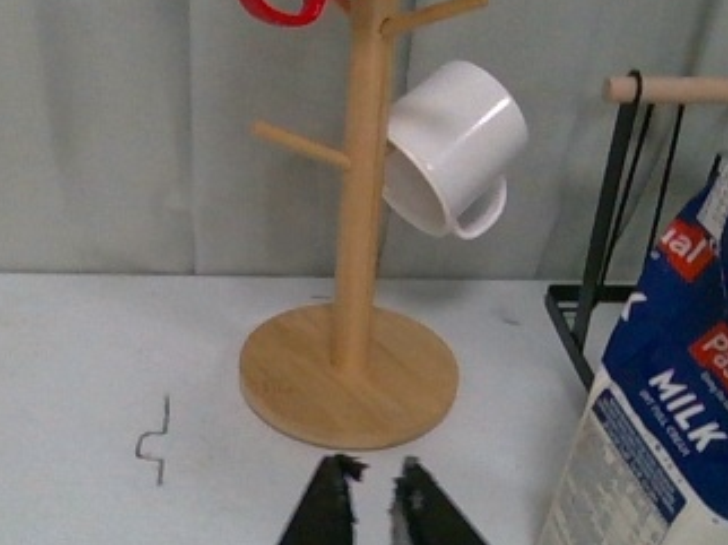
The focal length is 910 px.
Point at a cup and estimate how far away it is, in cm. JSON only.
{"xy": [455, 130], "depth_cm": 44.2}
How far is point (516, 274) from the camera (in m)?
0.624
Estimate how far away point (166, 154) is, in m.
0.545
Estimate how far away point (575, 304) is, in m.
0.601
